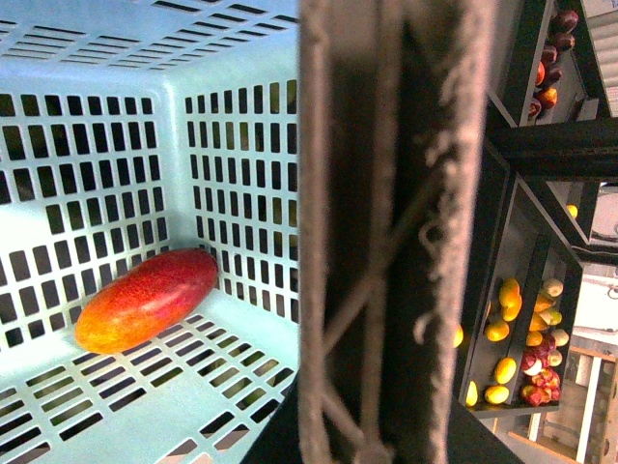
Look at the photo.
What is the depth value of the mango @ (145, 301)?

27.2 cm

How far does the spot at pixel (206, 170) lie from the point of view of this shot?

31.1 cm

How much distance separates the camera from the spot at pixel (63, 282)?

28.5 cm

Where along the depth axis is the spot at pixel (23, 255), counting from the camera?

24.9 cm

